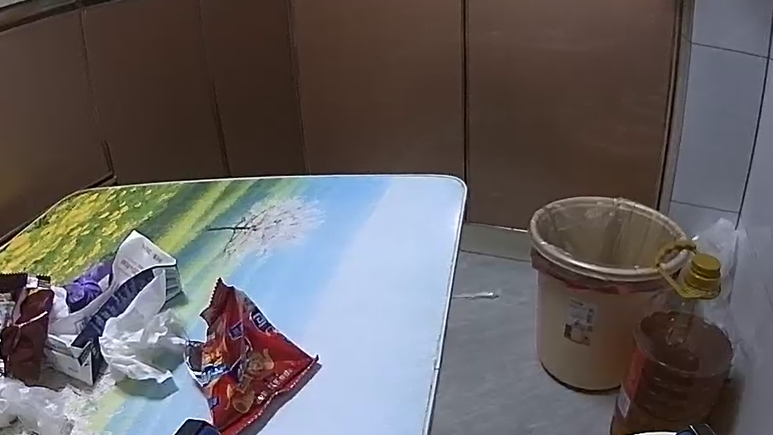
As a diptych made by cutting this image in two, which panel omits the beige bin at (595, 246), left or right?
left

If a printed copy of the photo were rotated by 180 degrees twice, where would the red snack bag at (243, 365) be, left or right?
left

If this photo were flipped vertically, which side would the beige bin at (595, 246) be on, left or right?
right

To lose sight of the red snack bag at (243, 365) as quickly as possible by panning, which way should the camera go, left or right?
right

